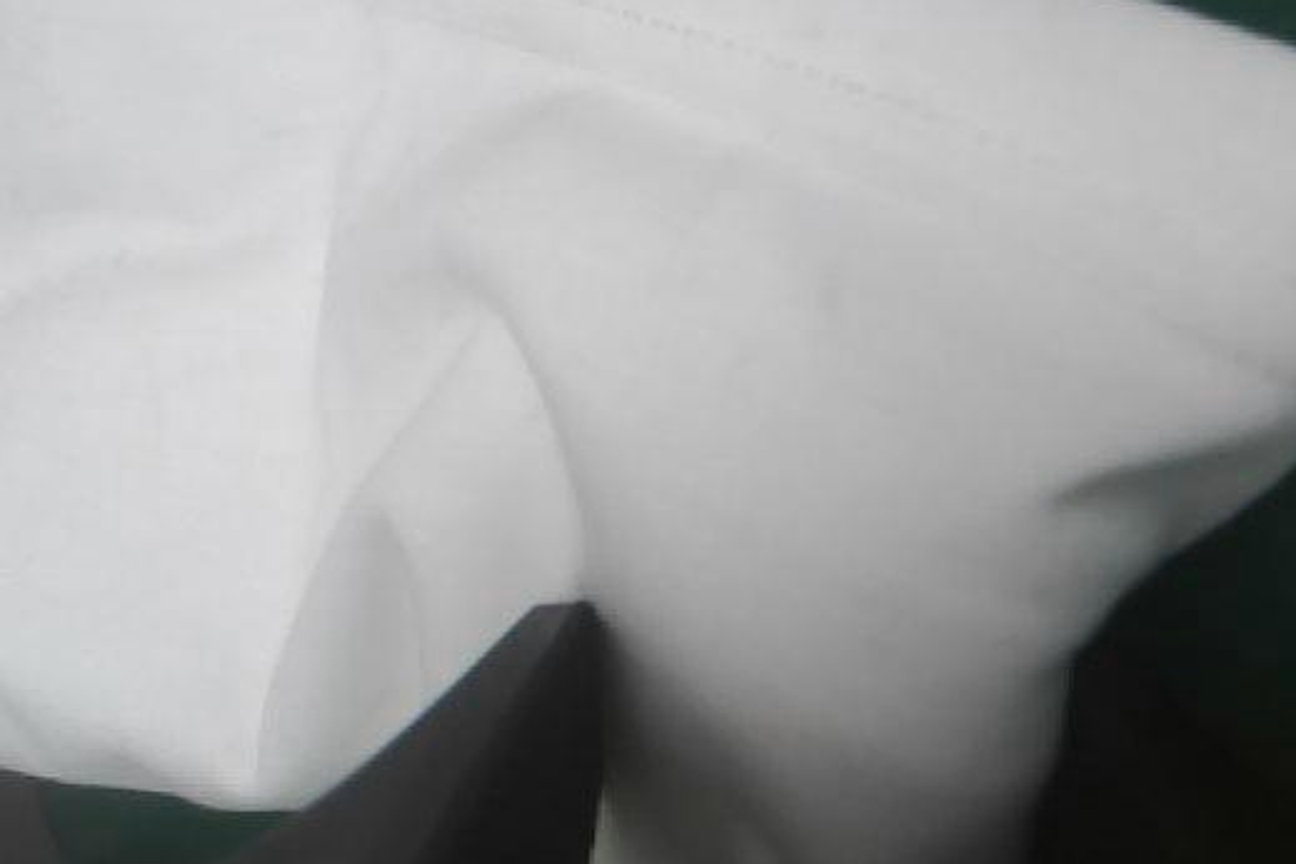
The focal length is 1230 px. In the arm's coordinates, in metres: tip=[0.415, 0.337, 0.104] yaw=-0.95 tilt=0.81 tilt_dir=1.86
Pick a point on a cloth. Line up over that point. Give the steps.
Cloth: pixel (802, 278)
Where the gripper would land: (809, 696)
Error right in the image ≈ 0.005 m
Error up in the image ≈ 0.042 m
Image right, in the arm's axes = (cos(yaw), sin(yaw)) = (cos(-0.95), sin(-0.95)) = (0.582, -0.813)
Image up, in the arm's axes = (-sin(yaw), cos(yaw)) = (0.813, 0.582)
Move = error right × image right + error up × image up = 0.005 × (0.582, -0.813) + 0.042 × (0.813, 0.582) = (0.037, 0.020) m
Target = tip + move = (0.415, 0.337) + (0.037, 0.020) = (0.452, 0.357) m
Length of the move = √(0.037² + 0.020²) = 0.042 m
Lined up before moving (within 0.02 m)? 0.042 ≥ 0.02, so no
